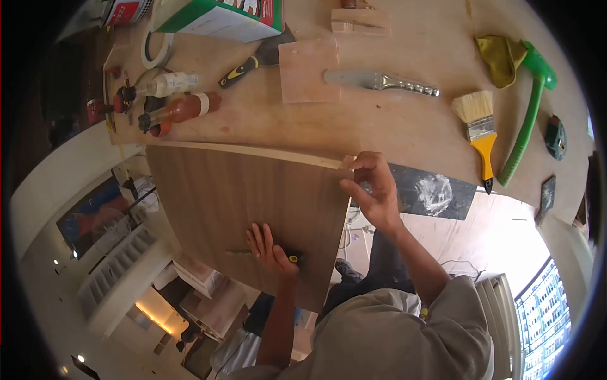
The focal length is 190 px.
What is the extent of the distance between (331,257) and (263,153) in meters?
0.286

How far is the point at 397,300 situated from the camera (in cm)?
45.0

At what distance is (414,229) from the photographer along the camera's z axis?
124.0 centimetres

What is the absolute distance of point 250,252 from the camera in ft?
1.744

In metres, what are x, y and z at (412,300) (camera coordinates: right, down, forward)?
(0.305, 0.291, 0.445)

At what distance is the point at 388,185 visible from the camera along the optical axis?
0.979 ft

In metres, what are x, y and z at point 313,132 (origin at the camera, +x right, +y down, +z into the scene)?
(0.015, -0.140, 0.383)

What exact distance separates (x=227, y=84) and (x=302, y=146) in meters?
0.226

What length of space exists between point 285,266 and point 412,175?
56.0cm

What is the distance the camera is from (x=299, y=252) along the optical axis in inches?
19.08

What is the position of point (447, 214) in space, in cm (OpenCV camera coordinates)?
(60.3, 6.3, 66.8)

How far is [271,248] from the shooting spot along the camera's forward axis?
0.453m

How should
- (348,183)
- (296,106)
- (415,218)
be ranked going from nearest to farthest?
(348,183)
(296,106)
(415,218)

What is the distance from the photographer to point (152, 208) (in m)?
2.094

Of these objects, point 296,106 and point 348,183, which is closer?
point 348,183

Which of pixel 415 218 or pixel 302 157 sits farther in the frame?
pixel 415 218

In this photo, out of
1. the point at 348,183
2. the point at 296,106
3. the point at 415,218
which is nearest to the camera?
the point at 348,183

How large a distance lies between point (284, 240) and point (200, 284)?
2.185 m

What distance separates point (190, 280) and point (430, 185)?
103.46 inches

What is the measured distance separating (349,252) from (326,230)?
122.8 centimetres

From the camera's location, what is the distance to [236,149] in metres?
0.391

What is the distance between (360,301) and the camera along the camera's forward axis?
51.5 cm
